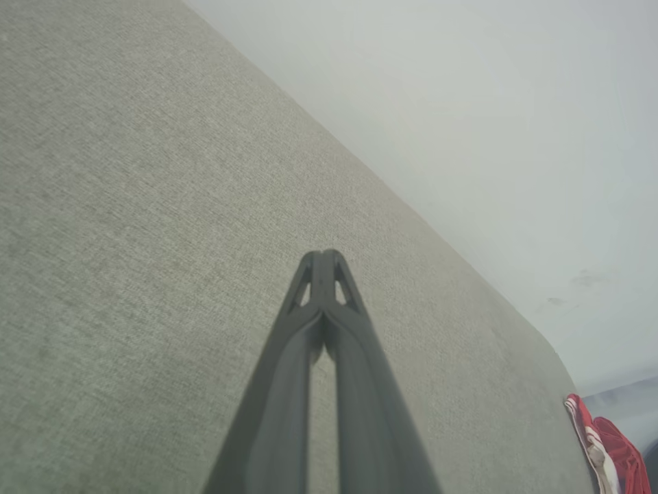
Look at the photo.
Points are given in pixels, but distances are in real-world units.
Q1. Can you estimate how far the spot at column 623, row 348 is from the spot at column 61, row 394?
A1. 126cm

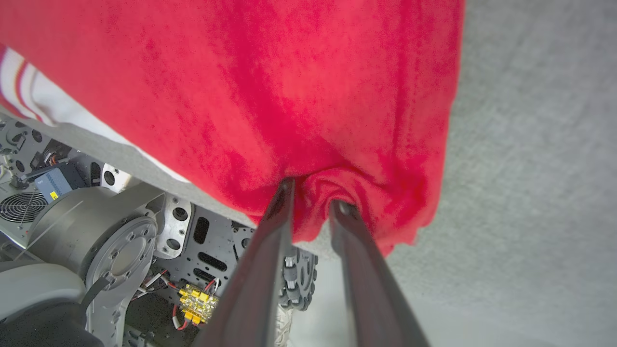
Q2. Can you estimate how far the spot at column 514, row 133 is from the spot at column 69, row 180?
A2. 64cm

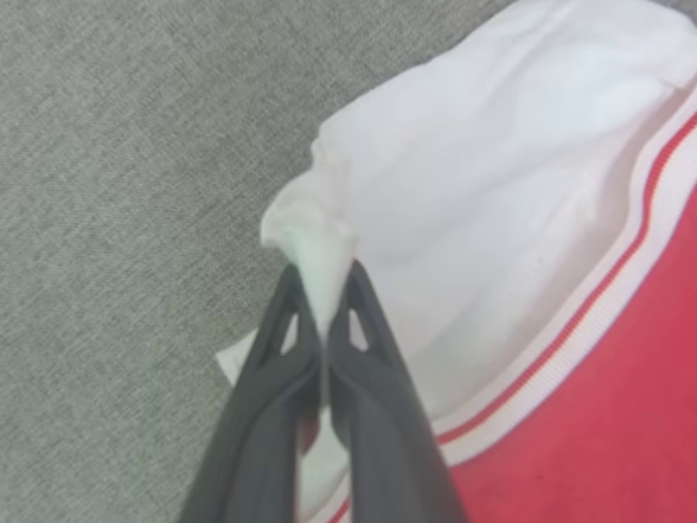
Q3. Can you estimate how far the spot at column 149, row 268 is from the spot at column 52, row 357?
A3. 4cm

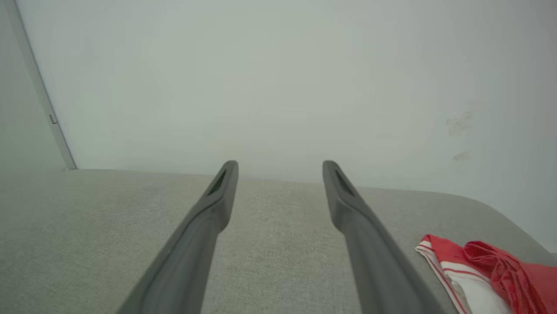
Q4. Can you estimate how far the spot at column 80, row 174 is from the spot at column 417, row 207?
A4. 81cm

